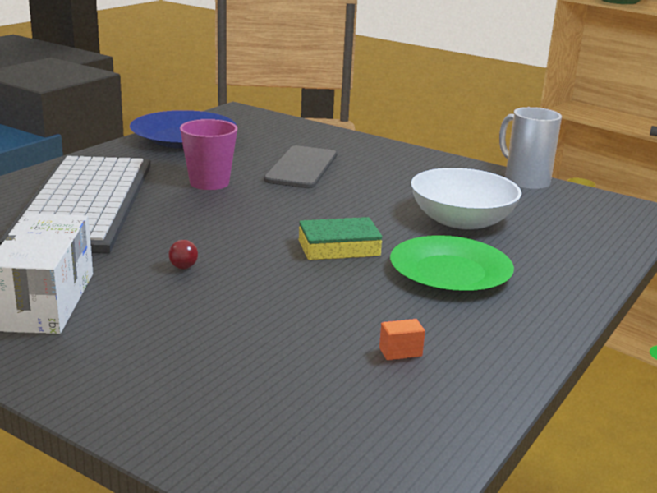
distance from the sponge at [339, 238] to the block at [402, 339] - 22.7 cm.
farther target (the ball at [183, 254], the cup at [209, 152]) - The cup.
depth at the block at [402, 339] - 83.9 cm.
